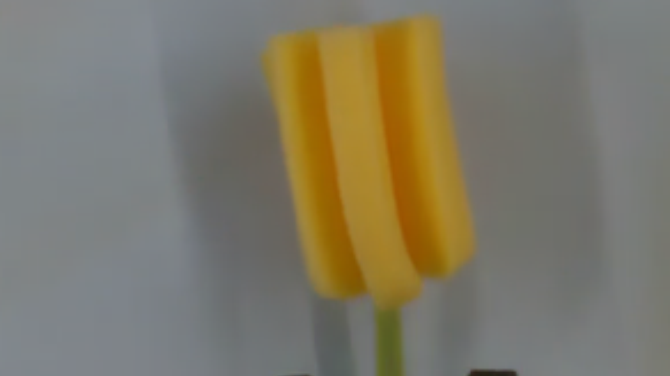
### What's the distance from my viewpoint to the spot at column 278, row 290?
30.4 cm

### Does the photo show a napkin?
no

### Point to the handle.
column 388, row 349

